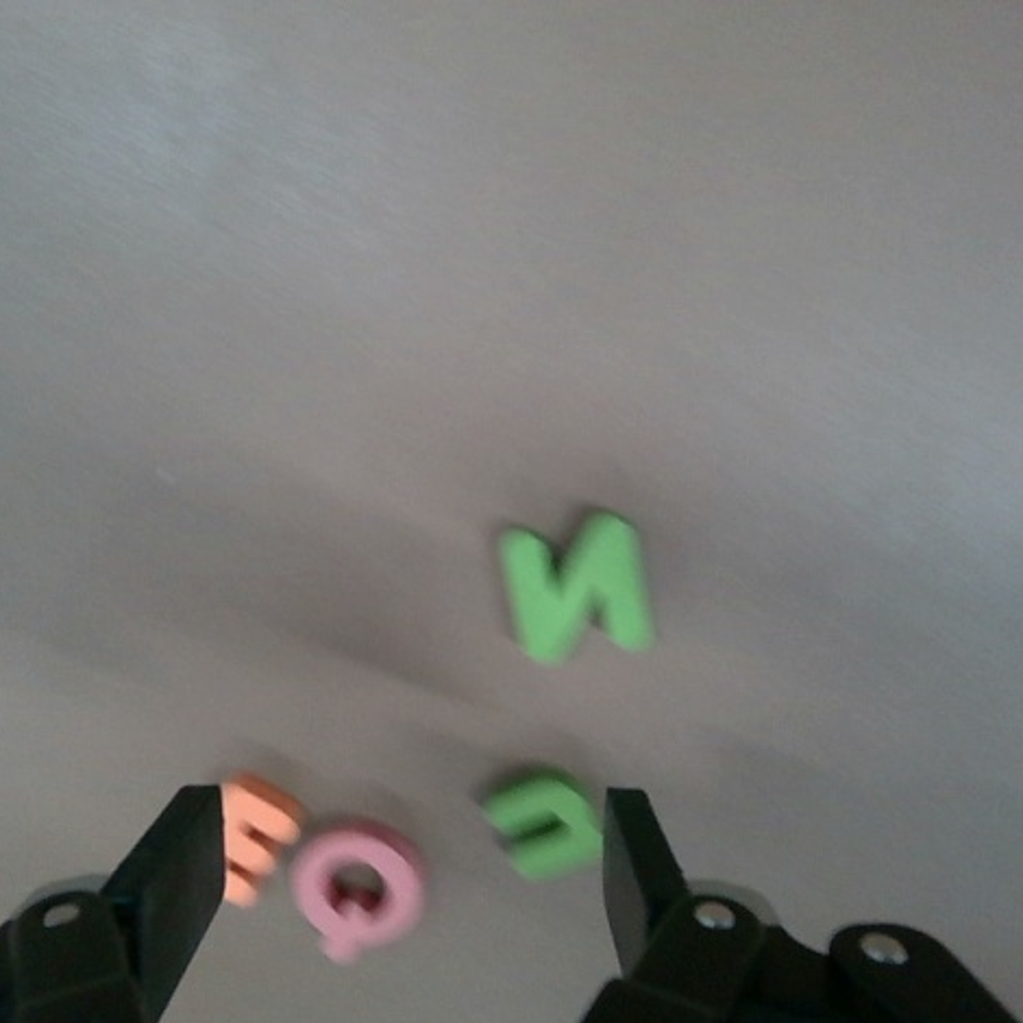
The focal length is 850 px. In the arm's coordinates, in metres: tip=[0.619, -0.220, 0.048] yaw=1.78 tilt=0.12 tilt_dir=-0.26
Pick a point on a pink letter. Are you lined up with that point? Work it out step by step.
Pink letter: pixel (353, 919)
Spot straight below the gripper: (435, 732)
Error right in the image ~ -0.022 m
Error up in the image ~ -0.051 m
Image right, in the arm's axes = (cos(yaw), sin(yaw)) = (cos(1.78), sin(1.78)) = (-0.208, 0.978)
Image up, in the arm's axes = (-sin(yaw), cos(yaw)) = (-0.978, -0.208)
Move = error right * image right + error up * image up = -0.022 * (-0.208, 0.978) + (-0.051) * (-0.978, -0.208) = (0.054, -0.011) m
New position = tip + move = (0.619, -0.220) + (0.054, -0.011) = (0.673, -0.231) m
Length of the move = sqrt(0.054**2 + (-0.011)**2) = 0.055 m
Lined up (within 0.02 m)? 0.055 >= 0.02, so no
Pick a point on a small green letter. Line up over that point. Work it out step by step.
Small green letter: pixel (599, 577)
Spot straight below the gripper: (435, 732)
Error right in the image ~ 0.041 m
Error up in the image ~ 0.043 m
Image right, in the arm's axes = (cos(yaw), sin(yaw)) = (cos(1.78), sin(1.78)) = (-0.208, 0.978)
Image up, in the arm's axes = (-sin(yaw), cos(yaw)) = (-0.978, -0.208)
Move = error right * image right + error up * image up = 0.041 * (-0.208, 0.978) + 0.043 * (-0.978, -0.208) = (-0.051, 0.031) m
New position = tip + move = (0.619, -0.220) + (-0.051, 0.031) = (0.568, -0.189) m
Length of the move = sqrt((-0.051)**2 + 0.031**2) = 0.060 m
Lined up to begin with (within 0.02 m)? 0.060 >= 0.02, so no
